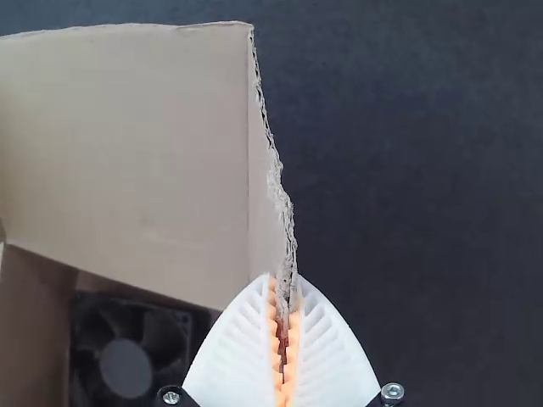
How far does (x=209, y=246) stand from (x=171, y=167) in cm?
3.9

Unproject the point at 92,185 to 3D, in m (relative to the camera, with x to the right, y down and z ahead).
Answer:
(-0.090, -0.014, 0.210)

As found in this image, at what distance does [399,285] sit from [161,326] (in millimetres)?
151

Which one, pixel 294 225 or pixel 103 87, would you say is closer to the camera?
pixel 103 87

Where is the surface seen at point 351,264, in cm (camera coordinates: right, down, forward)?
(4.6, 3.1, 28.7)

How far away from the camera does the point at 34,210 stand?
0.747ft

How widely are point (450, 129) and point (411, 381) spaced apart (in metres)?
0.17

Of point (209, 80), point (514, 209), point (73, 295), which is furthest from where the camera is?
point (73, 295)

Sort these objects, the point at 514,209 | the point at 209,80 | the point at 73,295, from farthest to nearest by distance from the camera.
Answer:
1. the point at 73,295
2. the point at 514,209
3. the point at 209,80

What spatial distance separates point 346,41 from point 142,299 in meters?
0.23

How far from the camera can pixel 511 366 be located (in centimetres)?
25.1

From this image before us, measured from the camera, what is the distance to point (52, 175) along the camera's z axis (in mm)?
215

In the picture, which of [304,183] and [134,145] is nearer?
[134,145]

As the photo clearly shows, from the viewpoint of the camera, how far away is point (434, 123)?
0.29 meters

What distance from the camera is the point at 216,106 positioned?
0.588 ft

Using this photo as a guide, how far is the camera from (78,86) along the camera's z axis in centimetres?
19.0

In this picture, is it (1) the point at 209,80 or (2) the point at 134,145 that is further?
(2) the point at 134,145

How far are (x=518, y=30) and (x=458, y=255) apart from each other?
18.9 cm

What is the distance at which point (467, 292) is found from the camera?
0.879 feet

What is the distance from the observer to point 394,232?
0.28 m

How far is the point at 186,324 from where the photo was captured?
0.913 ft

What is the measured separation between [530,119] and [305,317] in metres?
0.25

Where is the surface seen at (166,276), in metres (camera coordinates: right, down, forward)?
(-0.053, 0.030, 0.218)
